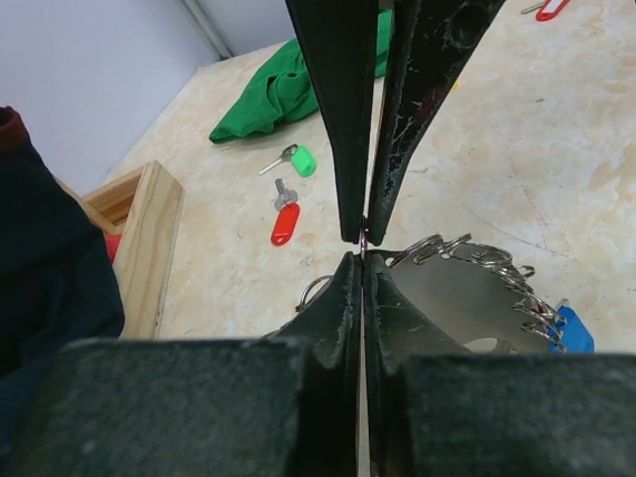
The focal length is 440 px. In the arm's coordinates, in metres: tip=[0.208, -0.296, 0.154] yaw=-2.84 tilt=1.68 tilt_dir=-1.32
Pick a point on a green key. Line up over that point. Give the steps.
Green key: at (301, 159)
Where the gripper would land: (364, 266)
Gap right in the picture ~ -0.132 m
Gap up in the picture ~ 0.276 m
Picture right, in the arm's axes = (cos(yaw), sin(yaw)) = (cos(-2.84), sin(-2.84)) = (-0.955, -0.297)
Picture up, in the arm's axes = (-sin(yaw), cos(yaw)) = (0.297, -0.955)
Move = gap right * picture right + gap up * picture up = -0.132 * (-0.955, -0.297) + 0.276 * (0.297, -0.955) = (0.208, -0.224) m
Target = tip + move = (0.208, -0.296) + (0.208, -0.224) = (0.416, -0.520) m
Length of the move = sqrt(0.208**2 + (-0.224)**2) = 0.306 m
Already lined up (within 0.02 m)? 0.306 >= 0.02, so no
